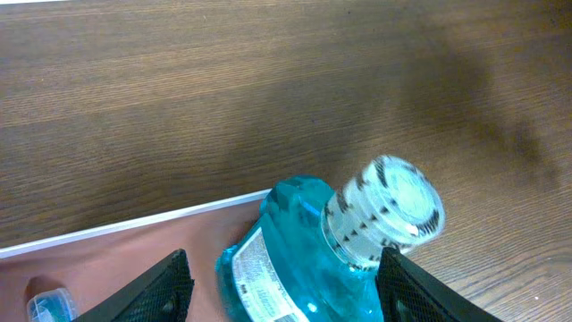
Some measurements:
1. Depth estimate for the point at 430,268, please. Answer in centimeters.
26.7 cm
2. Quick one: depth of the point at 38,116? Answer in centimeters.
25.8 cm
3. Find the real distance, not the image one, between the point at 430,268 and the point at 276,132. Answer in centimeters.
19.4 cm
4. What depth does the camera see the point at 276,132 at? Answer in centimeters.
29.4 cm
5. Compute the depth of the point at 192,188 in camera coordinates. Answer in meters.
0.257 m
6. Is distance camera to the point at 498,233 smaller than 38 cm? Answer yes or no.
yes
